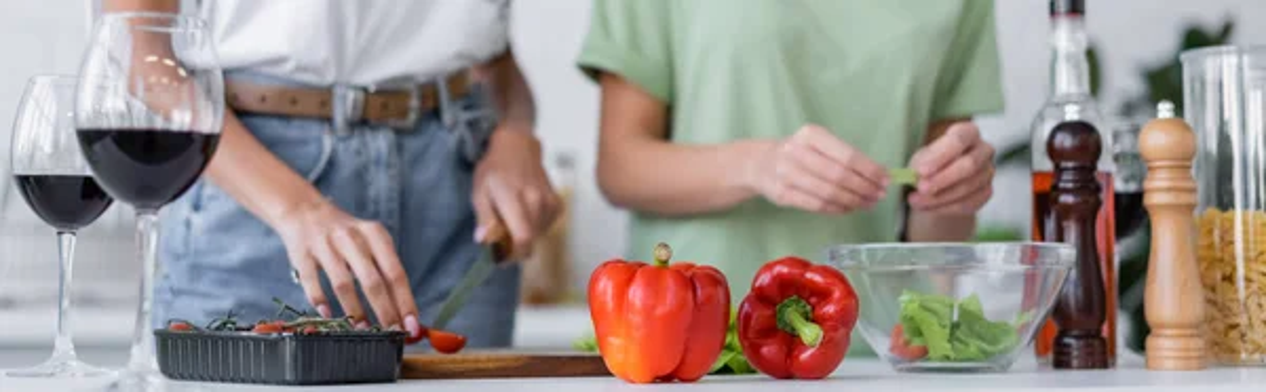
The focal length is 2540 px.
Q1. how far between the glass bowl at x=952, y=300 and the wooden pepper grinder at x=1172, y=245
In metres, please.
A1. 0.19 m

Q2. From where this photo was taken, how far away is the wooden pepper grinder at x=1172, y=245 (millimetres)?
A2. 1911 mm

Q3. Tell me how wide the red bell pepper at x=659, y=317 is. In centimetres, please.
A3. 9 cm

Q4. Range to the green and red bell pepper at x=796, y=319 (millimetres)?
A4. 1771 mm

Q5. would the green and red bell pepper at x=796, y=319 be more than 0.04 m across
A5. Yes

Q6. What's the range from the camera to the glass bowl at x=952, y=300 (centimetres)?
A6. 184 cm

